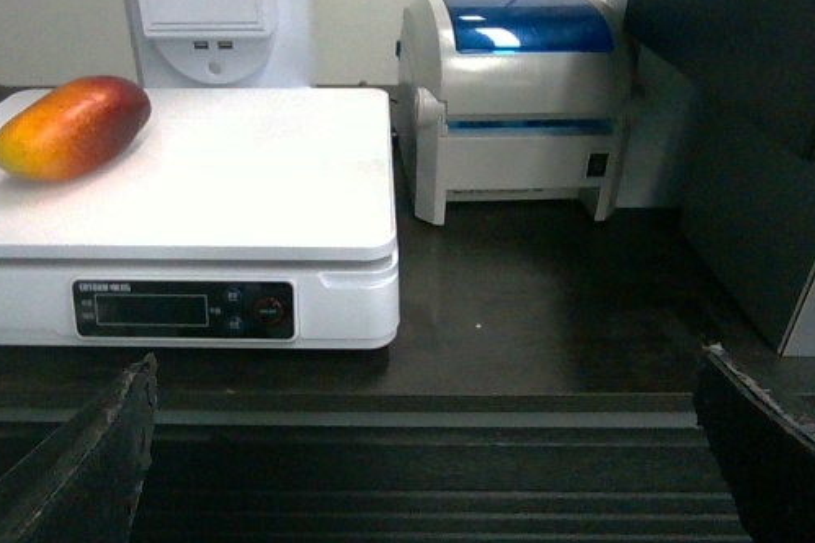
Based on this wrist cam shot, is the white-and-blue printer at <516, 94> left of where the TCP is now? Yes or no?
no

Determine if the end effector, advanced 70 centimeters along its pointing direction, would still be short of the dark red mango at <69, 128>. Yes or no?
no

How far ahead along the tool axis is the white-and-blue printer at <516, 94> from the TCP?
about 42.4 centimeters

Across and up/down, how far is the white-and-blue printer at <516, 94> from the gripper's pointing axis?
right 10.9 centimeters; down 9.4 centimeters

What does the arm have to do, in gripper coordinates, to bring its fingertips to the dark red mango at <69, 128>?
left 20.0 centimeters; down 8.6 centimeters; forward 32.6 centimeters

